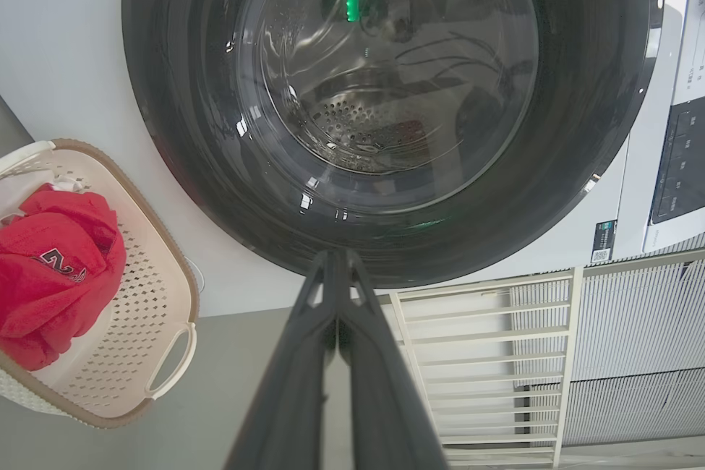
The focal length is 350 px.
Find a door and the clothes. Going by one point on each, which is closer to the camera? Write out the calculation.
Door: at (177, 129), depth ≈ 37.4 cm
Clothes: at (32, 275), depth ≈ 30.3 cm
Compare the depths: 30.3 < 37.4
Closer to the camera: clothes
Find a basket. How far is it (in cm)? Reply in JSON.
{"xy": [163, 254], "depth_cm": 48.8}
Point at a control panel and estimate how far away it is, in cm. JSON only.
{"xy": [690, 152], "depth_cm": 37.1}
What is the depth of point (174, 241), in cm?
48.7
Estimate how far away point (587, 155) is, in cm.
33.3
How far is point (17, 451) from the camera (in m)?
0.371
